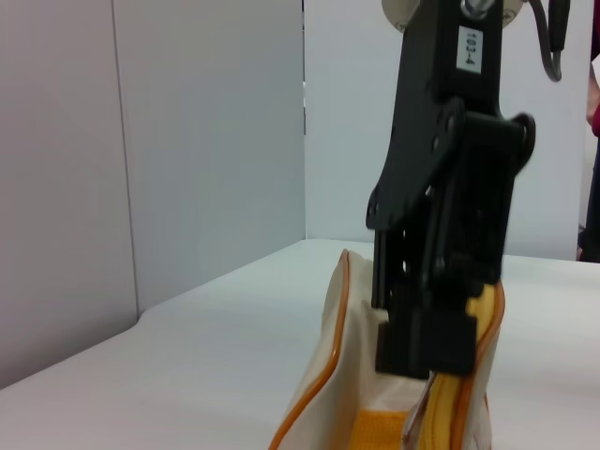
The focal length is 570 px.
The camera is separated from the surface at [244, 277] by 28.4 inches.
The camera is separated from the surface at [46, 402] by 16.3 inches.
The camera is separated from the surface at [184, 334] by 21.2 inches.
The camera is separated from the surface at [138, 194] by 23.0 inches.
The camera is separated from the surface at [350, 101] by 35.2 inches.
